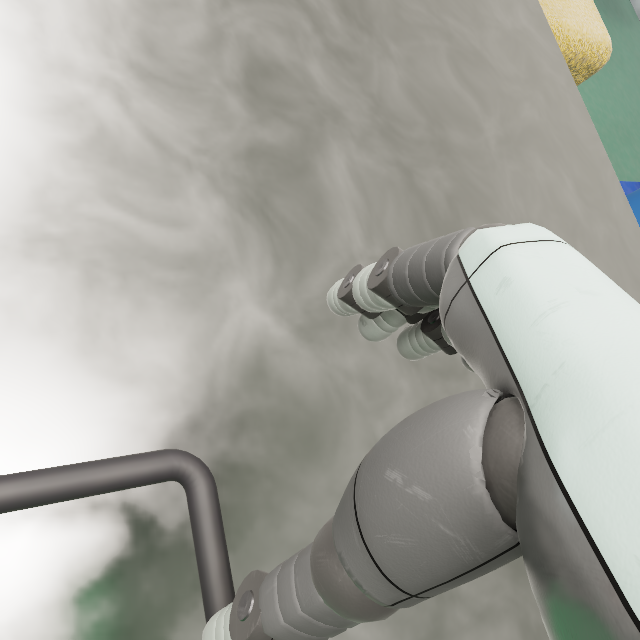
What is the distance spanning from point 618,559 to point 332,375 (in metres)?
0.244

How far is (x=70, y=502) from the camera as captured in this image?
0.222 meters

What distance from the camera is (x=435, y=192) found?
41.8 cm

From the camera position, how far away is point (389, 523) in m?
0.103

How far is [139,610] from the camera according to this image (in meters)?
0.223

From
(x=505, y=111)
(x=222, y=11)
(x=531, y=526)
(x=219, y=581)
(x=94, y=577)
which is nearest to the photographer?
(x=531, y=526)

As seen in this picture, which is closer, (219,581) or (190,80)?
(219,581)

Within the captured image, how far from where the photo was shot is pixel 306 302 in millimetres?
318

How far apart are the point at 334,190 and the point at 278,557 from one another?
209 mm

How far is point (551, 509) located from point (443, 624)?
257 millimetres

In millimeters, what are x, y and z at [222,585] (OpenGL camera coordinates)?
(-29, -80, -179)

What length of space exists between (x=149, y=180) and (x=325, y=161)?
0.118 meters

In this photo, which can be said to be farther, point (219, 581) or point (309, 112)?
point (309, 112)

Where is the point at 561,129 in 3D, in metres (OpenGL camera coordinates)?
(0.230, 0.182, -0.569)

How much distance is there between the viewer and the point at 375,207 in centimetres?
37.6

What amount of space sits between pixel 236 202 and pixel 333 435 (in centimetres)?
13.1

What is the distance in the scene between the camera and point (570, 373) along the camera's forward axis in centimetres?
8.9

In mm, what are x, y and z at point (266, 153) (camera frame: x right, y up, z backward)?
(-30, 94, -338)

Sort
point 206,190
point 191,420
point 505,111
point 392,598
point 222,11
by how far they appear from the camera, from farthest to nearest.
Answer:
point 505,111, point 222,11, point 206,190, point 191,420, point 392,598

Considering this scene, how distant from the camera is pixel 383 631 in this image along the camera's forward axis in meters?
0.278

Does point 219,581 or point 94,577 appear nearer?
point 219,581

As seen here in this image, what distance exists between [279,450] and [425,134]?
0.882 ft

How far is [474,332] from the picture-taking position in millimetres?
116
